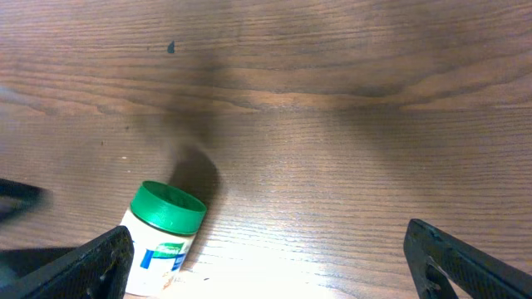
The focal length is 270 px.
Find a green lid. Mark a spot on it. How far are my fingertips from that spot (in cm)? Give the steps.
Where the fingertips would meet: pixel (262, 247), depth ~ 9.5 cm
Green lid: pixel (165, 206), depth ~ 22.6 cm
Forward = object depth - fingertip depth = 22.6 - 9.5 = 13.1 cm
Right of the fingertips ~ -8.2 cm
Down from the fingertips ~ 1.4 cm
Distance = sqrt(forward**2 + right**2 + down**2) = sqrt(13.1**2 + (-8.2)**2 + 1.4**2) = 15.5 cm
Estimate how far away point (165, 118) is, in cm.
31.2
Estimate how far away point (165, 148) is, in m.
0.306
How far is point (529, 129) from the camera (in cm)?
23.4
